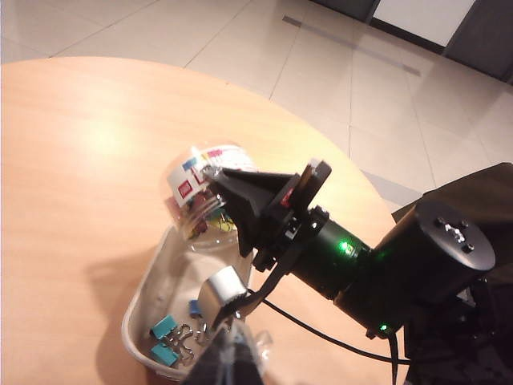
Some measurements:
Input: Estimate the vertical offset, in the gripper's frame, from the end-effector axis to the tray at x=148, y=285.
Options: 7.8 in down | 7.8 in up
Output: 7.8 in down
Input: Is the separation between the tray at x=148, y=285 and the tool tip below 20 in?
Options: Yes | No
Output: Yes
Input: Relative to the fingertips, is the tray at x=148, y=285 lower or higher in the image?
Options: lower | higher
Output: higher
